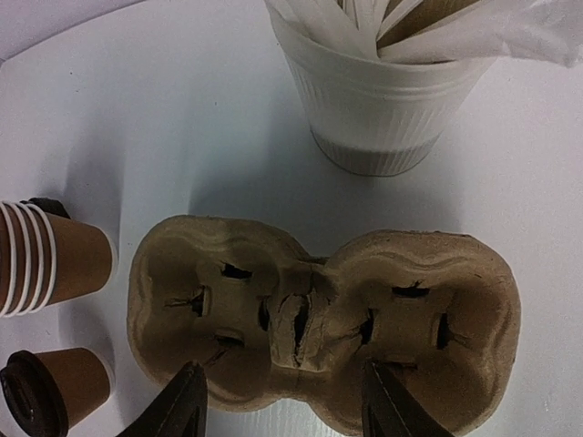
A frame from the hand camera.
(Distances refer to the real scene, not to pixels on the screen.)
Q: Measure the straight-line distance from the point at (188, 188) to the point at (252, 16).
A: 0.185 m
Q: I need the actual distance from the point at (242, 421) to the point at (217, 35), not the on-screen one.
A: 0.370 m
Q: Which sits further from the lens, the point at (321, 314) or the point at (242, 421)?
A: the point at (242, 421)
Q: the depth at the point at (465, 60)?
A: 0.082 m
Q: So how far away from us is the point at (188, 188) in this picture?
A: 0.265 m
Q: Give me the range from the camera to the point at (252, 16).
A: 0.271 m
